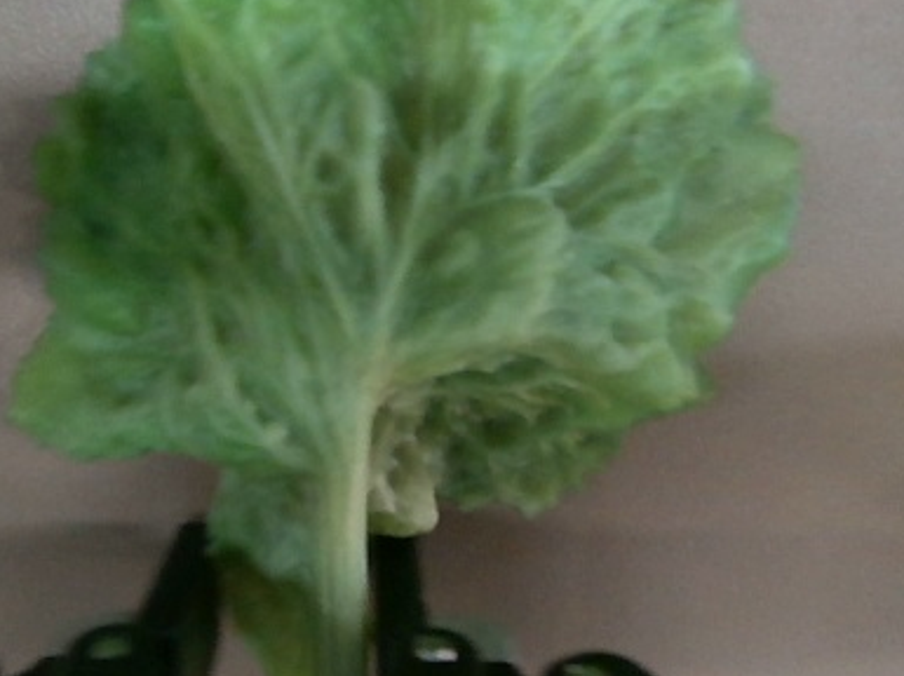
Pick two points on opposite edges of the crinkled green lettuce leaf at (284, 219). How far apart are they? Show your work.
Physical span ≈ 10.2 cm
Opposite edges: (92, 58), (589, 473)
Span in the image = √((589 - 92)² + (473 - 58)²) = 647 px
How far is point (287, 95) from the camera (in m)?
0.114
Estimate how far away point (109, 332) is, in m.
0.123
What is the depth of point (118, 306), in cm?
12.2
